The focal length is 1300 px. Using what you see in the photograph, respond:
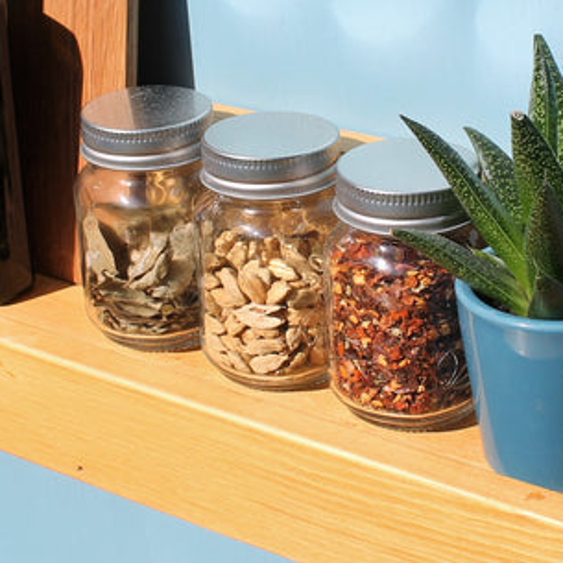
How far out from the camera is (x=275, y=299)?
0.60 metres

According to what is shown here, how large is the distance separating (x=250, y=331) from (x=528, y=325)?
0.15 meters

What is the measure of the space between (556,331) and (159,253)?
0.73ft

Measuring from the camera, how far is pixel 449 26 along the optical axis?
0.61 meters

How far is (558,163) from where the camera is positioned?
0.50 meters

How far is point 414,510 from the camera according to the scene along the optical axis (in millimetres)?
545

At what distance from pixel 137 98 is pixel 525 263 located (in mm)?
243

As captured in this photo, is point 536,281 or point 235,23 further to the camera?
point 235,23

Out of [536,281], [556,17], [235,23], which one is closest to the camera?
[536,281]

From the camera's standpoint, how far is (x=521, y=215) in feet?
1.72

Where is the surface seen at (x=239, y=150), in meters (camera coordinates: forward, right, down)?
(0.59, -0.02, -0.06)

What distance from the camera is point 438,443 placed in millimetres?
575

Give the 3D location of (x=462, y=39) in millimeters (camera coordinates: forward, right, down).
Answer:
(611, 86, -115)

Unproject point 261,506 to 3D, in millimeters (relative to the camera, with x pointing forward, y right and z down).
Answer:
(597, -9, 101)

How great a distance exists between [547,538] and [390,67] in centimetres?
25

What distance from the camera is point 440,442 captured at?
58 cm

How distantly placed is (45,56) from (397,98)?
7.9 inches

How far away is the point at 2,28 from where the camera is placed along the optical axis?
2.20 ft

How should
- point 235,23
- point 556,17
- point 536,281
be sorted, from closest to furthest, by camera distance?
point 536,281, point 556,17, point 235,23

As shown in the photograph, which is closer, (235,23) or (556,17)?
(556,17)

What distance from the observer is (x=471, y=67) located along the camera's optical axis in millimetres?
615

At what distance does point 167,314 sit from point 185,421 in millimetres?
67
